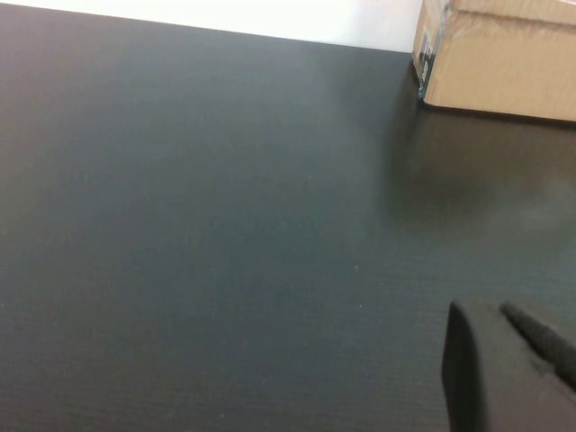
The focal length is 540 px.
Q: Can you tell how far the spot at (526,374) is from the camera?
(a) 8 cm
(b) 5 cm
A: (a)
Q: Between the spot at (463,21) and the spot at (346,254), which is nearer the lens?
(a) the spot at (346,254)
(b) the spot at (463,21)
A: (a)
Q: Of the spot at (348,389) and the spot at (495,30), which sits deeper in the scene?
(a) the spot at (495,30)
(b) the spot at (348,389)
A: (a)
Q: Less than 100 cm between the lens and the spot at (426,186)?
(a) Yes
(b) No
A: (a)
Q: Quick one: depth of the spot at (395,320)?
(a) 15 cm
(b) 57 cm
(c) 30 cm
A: (c)
